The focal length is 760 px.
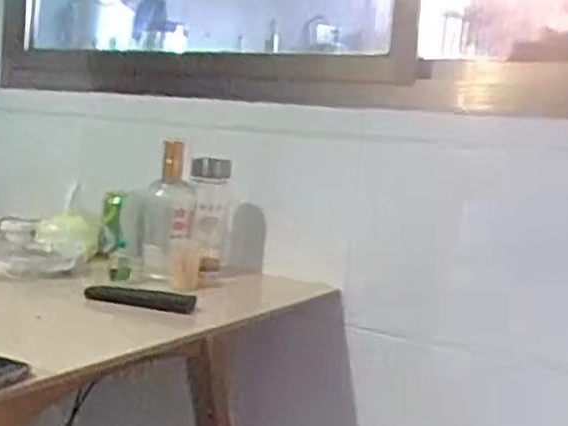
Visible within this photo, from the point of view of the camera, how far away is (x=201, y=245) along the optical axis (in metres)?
1.179

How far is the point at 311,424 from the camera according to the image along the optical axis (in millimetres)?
1336

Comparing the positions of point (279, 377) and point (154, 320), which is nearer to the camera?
point (154, 320)

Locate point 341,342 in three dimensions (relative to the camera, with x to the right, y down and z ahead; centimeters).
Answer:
(8.9, 20.2, 119.4)

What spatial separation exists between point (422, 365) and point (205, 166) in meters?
0.473

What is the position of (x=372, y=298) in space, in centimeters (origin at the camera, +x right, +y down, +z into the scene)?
(13.6, 13.2, 118.2)

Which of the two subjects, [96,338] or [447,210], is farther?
[447,210]

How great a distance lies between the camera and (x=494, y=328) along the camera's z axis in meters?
1.205

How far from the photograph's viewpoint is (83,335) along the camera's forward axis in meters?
1.057

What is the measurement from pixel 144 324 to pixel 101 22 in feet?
2.653

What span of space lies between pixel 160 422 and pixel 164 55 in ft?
2.200

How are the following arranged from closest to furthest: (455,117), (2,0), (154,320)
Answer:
(154,320)
(455,117)
(2,0)

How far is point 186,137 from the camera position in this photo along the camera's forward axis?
1389mm

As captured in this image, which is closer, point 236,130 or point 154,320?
point 154,320

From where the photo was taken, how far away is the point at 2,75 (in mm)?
1589

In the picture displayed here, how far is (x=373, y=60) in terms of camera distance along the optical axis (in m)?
1.136

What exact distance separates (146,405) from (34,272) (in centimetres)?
37.5

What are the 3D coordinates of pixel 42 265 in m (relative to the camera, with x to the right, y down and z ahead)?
(-0.346, 0.075, 1.082)

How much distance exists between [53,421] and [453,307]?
755 millimetres

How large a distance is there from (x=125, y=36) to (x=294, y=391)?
2.589ft

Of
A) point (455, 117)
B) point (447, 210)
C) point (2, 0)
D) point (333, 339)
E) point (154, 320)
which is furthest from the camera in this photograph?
point (2, 0)

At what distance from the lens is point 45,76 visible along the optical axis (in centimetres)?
152.2

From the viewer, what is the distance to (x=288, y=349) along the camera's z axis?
3.983 ft
